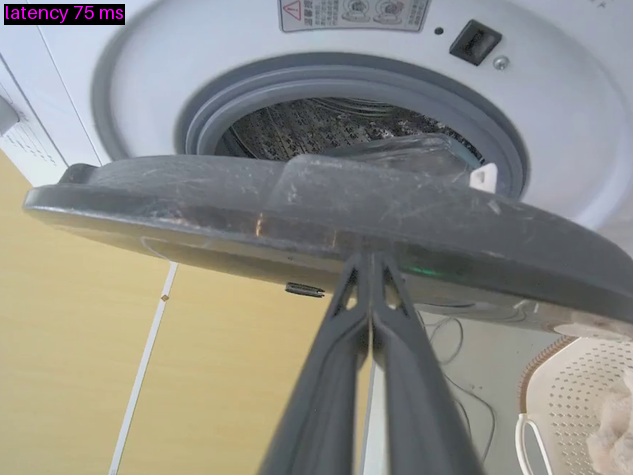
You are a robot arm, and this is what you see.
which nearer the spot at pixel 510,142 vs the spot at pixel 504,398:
the spot at pixel 510,142
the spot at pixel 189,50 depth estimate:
8.9 inches
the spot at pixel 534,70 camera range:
7.6 inches
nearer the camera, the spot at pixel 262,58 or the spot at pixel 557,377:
the spot at pixel 262,58
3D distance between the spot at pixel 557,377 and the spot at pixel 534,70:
18.4 inches
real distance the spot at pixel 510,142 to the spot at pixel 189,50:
8.9 inches
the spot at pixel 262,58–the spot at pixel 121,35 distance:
3.0 inches
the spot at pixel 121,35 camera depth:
8.3 inches
